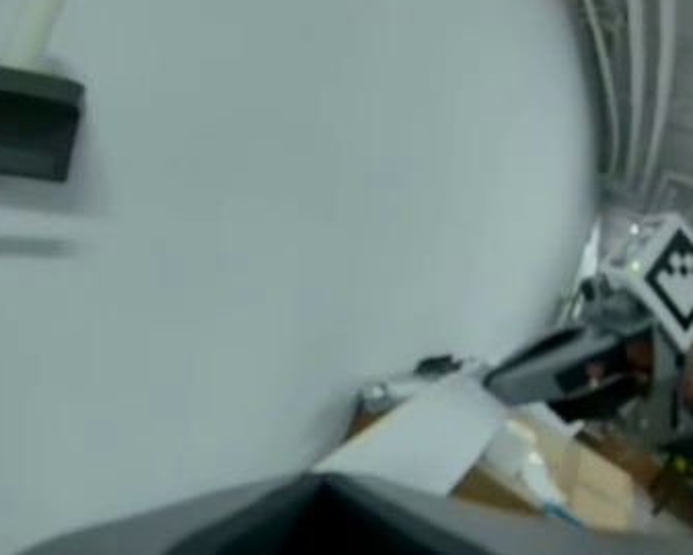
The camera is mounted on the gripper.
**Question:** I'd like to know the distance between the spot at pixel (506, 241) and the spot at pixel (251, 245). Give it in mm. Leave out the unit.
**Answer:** 1175

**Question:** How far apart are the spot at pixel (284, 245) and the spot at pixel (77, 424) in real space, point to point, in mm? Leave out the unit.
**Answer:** 446

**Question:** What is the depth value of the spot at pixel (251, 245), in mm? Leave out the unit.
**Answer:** 479

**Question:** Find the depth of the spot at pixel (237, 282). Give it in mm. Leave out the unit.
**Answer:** 479

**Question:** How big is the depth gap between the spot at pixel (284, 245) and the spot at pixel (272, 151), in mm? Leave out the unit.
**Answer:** 68

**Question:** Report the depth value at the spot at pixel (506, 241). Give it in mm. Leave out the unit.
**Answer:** 1289

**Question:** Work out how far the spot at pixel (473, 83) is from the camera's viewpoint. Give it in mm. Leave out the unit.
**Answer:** 763

